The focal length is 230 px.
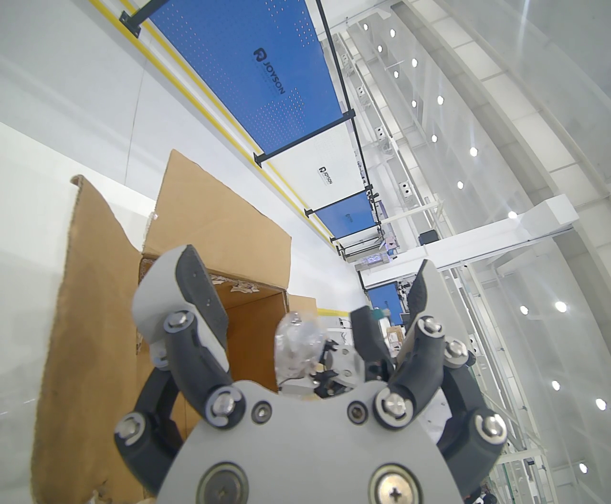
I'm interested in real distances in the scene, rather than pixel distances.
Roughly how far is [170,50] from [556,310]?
808.2cm

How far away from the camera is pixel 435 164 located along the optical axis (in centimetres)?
702.0

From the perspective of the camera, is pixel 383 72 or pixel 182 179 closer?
pixel 182 179

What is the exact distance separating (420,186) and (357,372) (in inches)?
312.82

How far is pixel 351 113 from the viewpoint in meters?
2.19

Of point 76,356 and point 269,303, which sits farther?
point 269,303

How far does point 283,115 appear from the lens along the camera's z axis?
211.5 cm

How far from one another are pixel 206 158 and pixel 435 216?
267.47 inches

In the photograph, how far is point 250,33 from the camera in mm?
1504

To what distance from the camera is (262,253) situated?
40.8 cm

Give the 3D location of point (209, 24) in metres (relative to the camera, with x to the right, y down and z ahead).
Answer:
(-0.678, -1.523, 1.420)

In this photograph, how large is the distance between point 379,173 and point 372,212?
3.71 meters

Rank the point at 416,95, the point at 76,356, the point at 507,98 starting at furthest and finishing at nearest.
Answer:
the point at 416,95 → the point at 507,98 → the point at 76,356

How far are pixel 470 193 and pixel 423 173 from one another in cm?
151.2

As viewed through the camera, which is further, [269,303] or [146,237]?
[269,303]

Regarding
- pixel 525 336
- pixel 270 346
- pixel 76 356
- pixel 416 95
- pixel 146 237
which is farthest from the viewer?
pixel 416 95

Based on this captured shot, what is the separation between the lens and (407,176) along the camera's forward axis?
7026 mm

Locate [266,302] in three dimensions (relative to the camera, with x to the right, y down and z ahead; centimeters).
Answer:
(-9.2, 10.8, 48.3)

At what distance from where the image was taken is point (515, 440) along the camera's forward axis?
537.8 cm

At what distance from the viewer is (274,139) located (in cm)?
234.9

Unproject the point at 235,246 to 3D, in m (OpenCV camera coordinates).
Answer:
(-0.112, -0.009, 0.340)

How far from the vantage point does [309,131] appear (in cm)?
231.8

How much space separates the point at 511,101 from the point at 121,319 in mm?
7441
